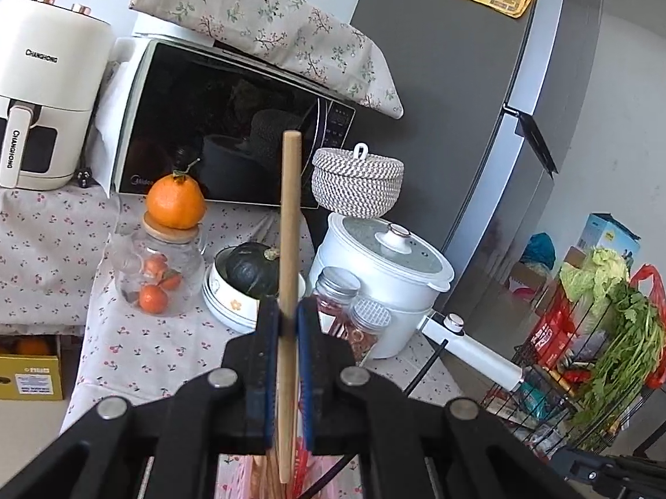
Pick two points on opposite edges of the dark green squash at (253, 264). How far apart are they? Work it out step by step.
Real span ≈ 8.2 cm
Opposite edges: (245, 294), (260, 243)
Span in pixels = √((260 − 245)² + (294 − 243)²) = 53 px
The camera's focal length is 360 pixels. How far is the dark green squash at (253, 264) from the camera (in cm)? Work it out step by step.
Depth = focal length × real span / span in pixels = 360 × 8.2 / 53 = 55.7 cm
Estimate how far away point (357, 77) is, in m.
0.65
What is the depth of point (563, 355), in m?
0.46
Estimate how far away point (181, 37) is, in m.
0.45
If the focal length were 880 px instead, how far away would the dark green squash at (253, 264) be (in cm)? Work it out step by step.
Depth = focal length × real span / span in pixels = 880 × 8.2 / 53 = 136.2 cm
